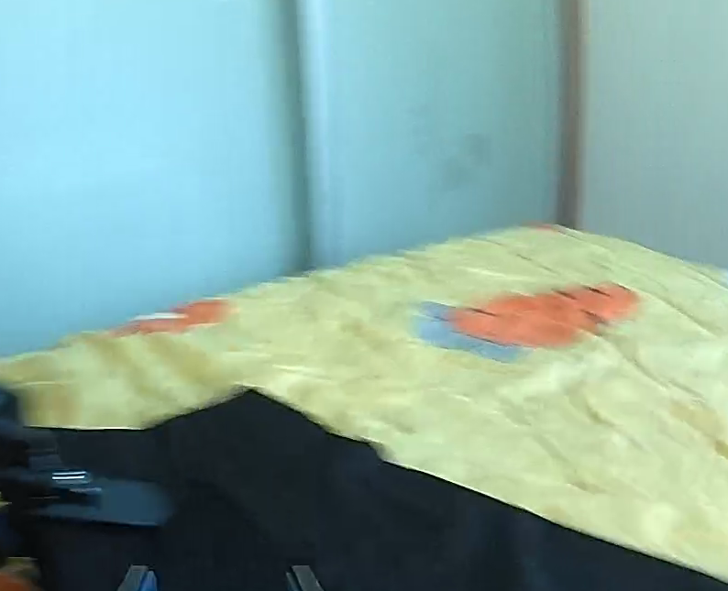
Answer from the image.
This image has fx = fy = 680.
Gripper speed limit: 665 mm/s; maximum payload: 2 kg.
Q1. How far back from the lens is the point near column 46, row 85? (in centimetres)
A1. 74.1 cm.

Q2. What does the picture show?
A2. A blurry view of a yellow patterned cloth with orange and blue shapes, black fabric in front of it, and pale blue-green panels behind.

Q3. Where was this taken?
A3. Indoors, apparently by a bed.

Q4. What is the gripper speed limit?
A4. The gripper speed limit is 665 mm/s.

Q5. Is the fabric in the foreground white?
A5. No, it's black.

